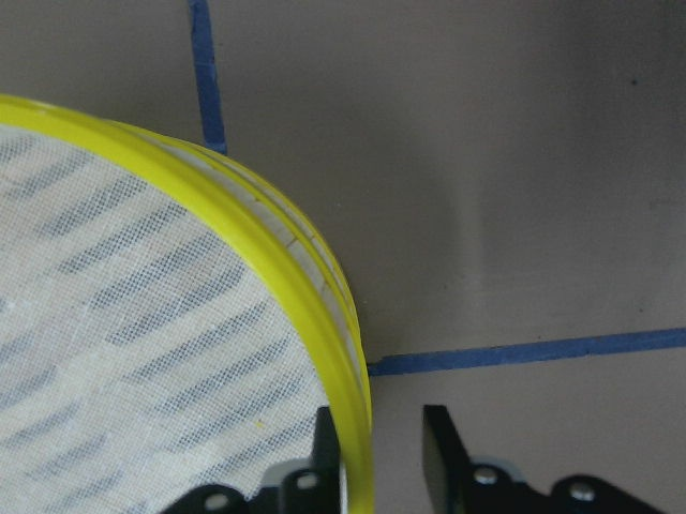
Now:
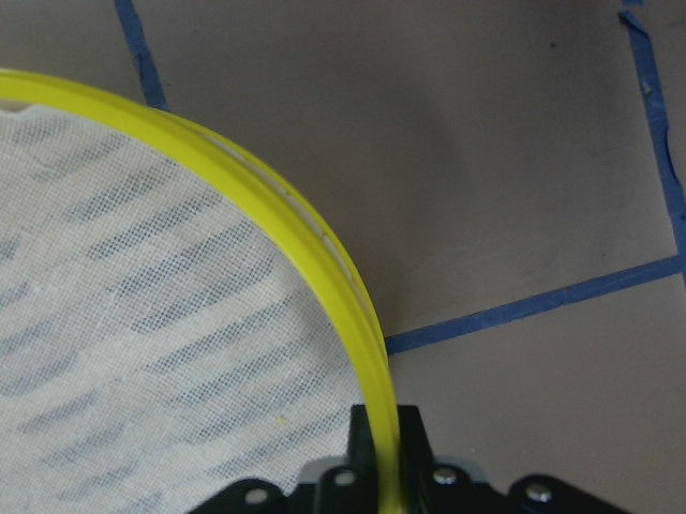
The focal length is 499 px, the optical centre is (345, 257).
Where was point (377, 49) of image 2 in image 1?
[449, 50]
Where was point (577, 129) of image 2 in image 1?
[641, 174]
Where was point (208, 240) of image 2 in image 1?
moved
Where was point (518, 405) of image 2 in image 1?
[521, 449]
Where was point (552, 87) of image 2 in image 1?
[624, 125]
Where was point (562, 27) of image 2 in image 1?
[647, 64]
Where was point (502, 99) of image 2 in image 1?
[569, 127]
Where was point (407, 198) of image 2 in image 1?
[450, 214]
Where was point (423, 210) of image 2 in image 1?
[464, 229]
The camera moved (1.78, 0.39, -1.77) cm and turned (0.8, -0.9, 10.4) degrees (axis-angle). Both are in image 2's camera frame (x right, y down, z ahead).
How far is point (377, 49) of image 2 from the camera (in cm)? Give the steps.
Same point in image 1: (449, 50)
Lens distortion: small
With the camera's turn undone = (449, 50) rotated by (-0.8, 0.9, -10.4) degrees = (418, 42)
Disparity in x = 418 - 377 = 41 px
Pixels from centre = 418 - 345 = 73 px
Depth = (focal length × move right - pixels from centre × move ahead) / disparity = (499 × 1.78 - 73 × (-1.77)) / 41 = (888.22 - (-129.21)) / 41 = 1017.43 / 41 = 24.8 cm
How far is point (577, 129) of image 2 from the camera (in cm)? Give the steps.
Same point in image 1: (641, 174)
Lens distortion: small
With the camera's turn undone = (641, 174) rotated by (-0.8, 0.9, -10.4) degrees = (631, 127)
Disparity in x = 631 - 577 = 54 px
Pixels from centre = 631 - 345 = 286 px
Depth = (focal length × move right - pixels from centre × move ahead) / disparity = (499 × 1.78 - 286 × (-1.77)) / 54 = (888.22 - (-506.22)) / 54 = 1394.44 / 54 = 25.8 cm
